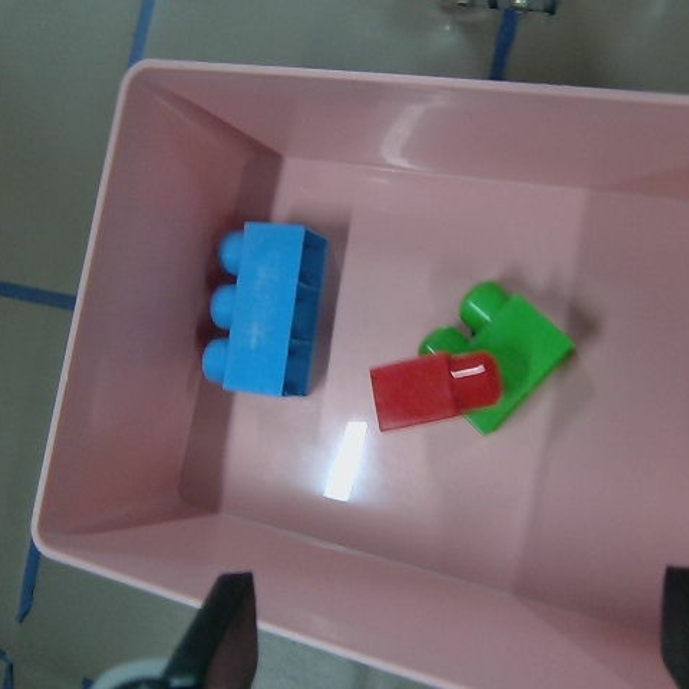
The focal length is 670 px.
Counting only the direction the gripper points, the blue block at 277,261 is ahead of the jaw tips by 224 millimetres.
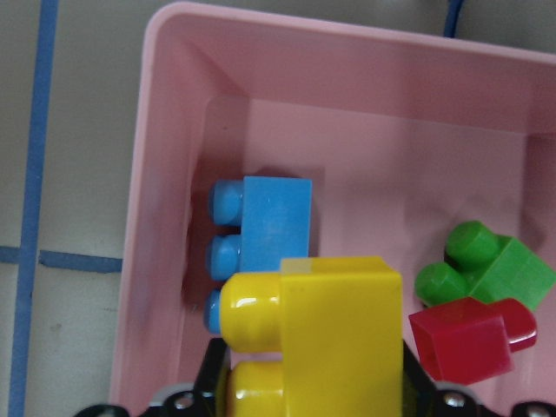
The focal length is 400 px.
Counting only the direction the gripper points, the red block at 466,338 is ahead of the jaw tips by 42 millimetres.
